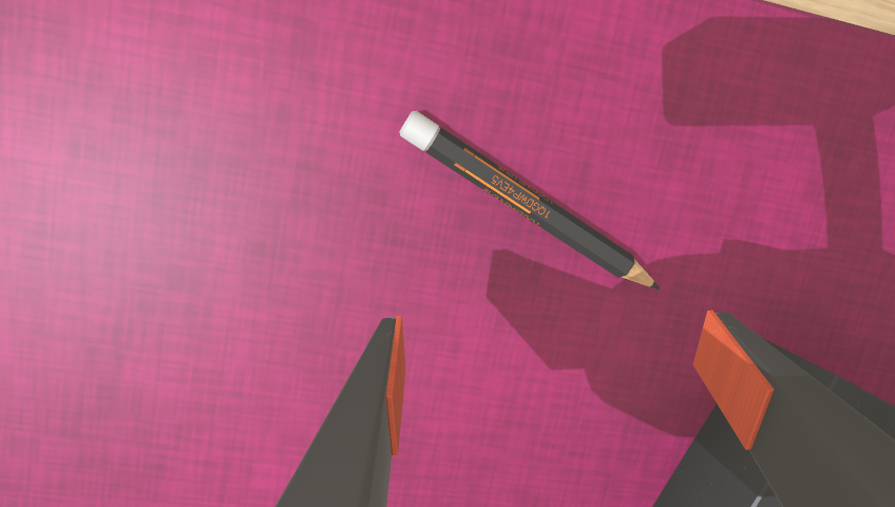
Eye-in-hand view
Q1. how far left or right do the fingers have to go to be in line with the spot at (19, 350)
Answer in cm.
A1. About 16 centimeters left.

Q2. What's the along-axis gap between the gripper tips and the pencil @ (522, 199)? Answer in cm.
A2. 6 centimeters more.

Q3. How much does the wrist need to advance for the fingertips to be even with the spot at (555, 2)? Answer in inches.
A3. 3 inches ahead.

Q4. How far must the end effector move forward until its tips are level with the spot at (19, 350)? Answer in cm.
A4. 4 centimeters more.

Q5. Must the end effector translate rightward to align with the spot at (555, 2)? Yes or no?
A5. Yes

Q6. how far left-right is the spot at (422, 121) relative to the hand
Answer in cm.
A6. It comes to 3 centimeters left.

